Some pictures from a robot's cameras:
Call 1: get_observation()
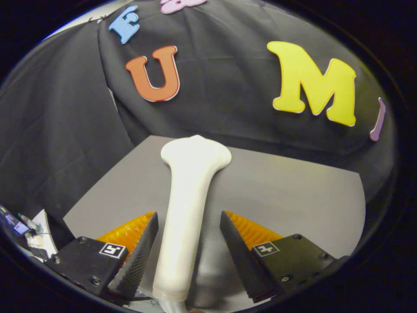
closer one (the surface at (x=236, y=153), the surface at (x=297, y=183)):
the surface at (x=297, y=183)
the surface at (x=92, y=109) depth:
50.7 centimetres
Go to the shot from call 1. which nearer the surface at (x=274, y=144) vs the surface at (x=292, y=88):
the surface at (x=292, y=88)
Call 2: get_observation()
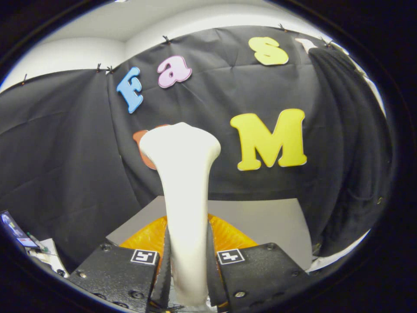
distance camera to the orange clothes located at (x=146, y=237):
8.1 centimetres
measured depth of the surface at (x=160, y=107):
70.8 centimetres
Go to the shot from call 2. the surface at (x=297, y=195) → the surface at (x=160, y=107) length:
93.7 centimetres
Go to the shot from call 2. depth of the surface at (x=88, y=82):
55.5 centimetres
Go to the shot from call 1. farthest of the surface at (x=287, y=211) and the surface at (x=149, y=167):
the surface at (x=149, y=167)
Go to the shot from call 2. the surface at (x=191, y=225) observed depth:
9.5 centimetres
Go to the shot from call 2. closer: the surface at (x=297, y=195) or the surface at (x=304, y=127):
the surface at (x=304, y=127)
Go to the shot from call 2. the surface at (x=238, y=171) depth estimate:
69.2 centimetres
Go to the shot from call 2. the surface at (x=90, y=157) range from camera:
65.4 centimetres
